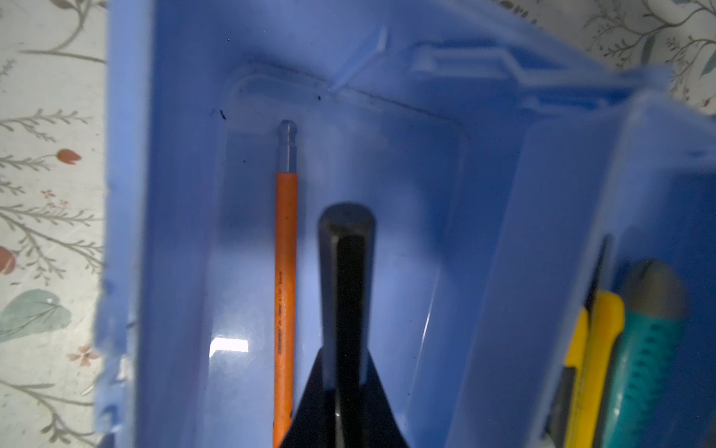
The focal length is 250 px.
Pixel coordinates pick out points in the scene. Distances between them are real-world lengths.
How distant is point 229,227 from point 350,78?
8.3 cm

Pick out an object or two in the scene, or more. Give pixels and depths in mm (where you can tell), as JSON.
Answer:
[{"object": "yellow knife", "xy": [597, 349], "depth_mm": 88}, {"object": "tray", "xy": [543, 232], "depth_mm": 65}, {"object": "teal knife", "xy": [647, 349]}, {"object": "black hex key", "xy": [346, 271]}, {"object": "orange hex key", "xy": [285, 271], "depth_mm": 127}]

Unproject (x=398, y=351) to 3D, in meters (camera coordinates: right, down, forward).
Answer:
(0.036, 0.084, 0.170)

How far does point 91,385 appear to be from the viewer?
0.12m

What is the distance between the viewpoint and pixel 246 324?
13.2 centimetres

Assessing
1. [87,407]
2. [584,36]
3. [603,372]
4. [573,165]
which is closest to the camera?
[573,165]

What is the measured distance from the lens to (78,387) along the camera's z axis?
0.12m

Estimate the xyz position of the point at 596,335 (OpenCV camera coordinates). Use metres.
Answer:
(0.088, 0.038, 0.088)

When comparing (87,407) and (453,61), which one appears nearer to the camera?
(453,61)

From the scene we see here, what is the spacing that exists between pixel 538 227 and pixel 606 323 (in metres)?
0.06

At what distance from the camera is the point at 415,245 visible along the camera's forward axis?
157 mm

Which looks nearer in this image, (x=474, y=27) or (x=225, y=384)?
(x=474, y=27)

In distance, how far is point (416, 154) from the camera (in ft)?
0.47

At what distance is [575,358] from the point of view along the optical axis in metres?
0.08

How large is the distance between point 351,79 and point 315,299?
0.11 metres

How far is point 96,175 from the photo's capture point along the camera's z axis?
0.10 meters

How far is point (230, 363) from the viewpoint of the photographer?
133mm
